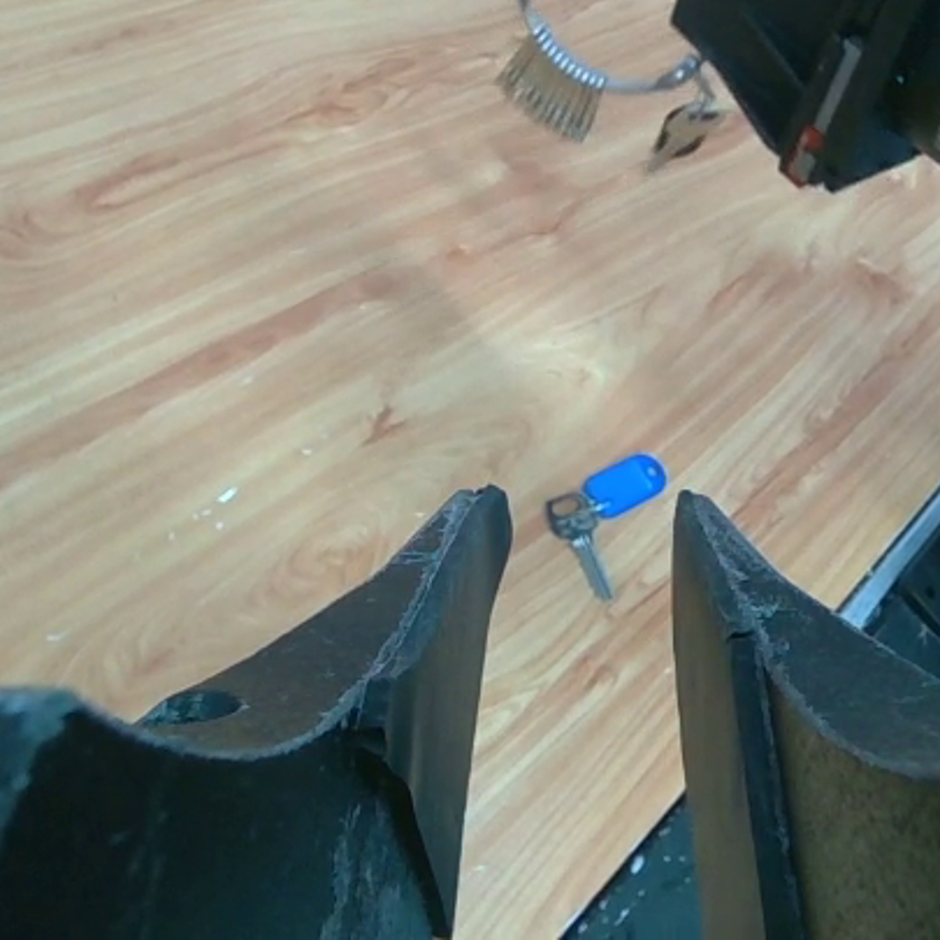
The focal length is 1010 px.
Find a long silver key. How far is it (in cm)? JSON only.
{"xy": [574, 521], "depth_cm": 45.9}
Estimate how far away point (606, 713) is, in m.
0.42
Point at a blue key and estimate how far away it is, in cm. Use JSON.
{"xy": [623, 486], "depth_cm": 47.9}
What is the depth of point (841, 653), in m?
0.09
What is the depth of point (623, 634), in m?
0.45
